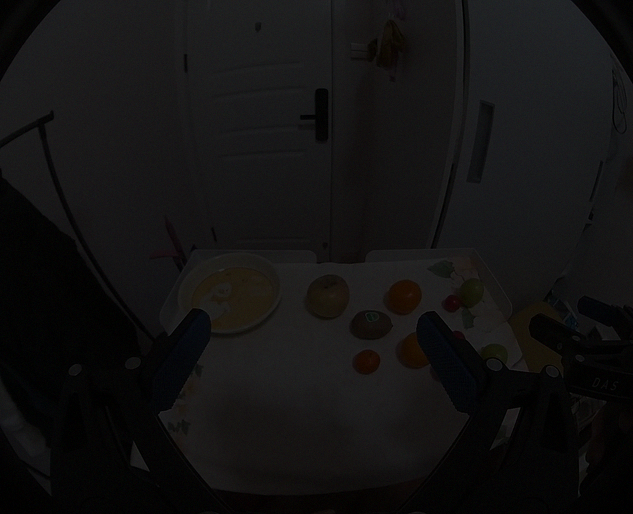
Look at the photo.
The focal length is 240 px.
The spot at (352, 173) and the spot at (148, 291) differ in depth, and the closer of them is the spot at (148, 291).
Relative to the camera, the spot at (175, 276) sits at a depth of 1096 mm.
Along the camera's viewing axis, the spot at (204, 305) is 407 mm out.
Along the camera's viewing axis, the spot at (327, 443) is 227 mm out.
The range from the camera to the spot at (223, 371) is 309 mm.
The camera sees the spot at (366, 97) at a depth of 1028 mm.
